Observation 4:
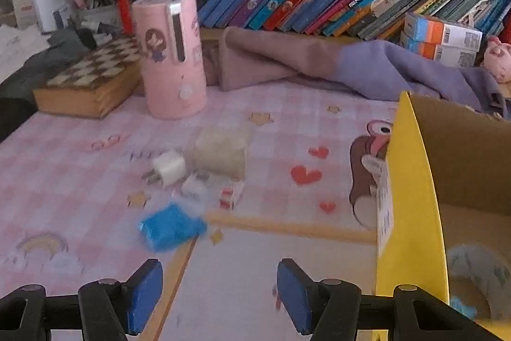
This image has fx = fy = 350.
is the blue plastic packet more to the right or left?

left

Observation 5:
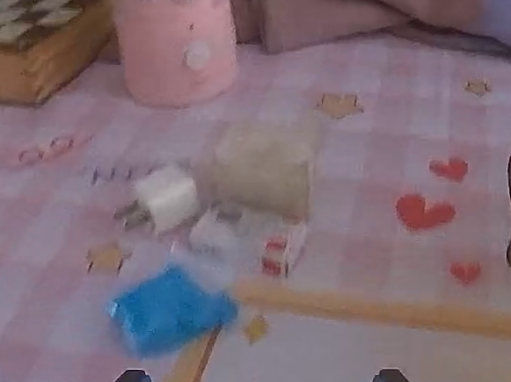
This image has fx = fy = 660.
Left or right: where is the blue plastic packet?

left

